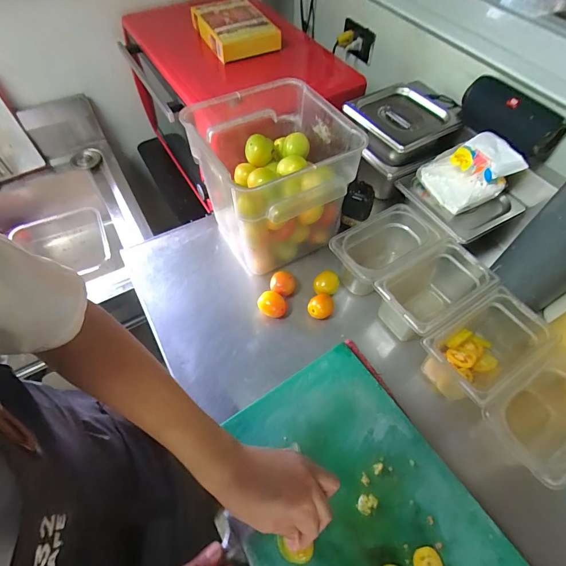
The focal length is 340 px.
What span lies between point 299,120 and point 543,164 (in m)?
0.46

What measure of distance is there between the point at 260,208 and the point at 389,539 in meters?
0.45

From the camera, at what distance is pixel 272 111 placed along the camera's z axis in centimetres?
60.4

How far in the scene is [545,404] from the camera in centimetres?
50.5

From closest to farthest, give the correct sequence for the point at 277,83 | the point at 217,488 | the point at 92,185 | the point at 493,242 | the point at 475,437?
the point at 217,488 < the point at 475,437 < the point at 277,83 < the point at 493,242 < the point at 92,185

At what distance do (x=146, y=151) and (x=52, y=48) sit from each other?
1.087ft

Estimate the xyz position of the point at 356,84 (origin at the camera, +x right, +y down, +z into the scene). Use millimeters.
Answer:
(153, -412, 709)

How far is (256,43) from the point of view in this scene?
728 millimetres

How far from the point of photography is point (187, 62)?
2.686ft

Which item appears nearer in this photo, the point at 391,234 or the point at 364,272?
the point at 364,272

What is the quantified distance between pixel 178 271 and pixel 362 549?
0.50 metres

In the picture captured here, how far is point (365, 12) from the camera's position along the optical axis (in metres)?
0.84

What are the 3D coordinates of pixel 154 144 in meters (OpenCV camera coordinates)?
(-0.414, -0.447, 1.104)

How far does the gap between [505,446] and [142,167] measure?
119.2cm

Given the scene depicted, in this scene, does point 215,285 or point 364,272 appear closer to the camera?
point 364,272

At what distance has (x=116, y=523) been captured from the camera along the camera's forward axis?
1.254 feet

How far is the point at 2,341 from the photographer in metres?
0.29

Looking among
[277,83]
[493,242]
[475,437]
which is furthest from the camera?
[493,242]

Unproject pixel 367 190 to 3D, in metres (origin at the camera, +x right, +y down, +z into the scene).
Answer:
(0.151, -0.165, 0.610)

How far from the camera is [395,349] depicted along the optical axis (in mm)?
567

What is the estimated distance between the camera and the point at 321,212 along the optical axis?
1.899ft

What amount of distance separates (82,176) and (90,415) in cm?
79.9

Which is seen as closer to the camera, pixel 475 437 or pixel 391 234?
pixel 475 437
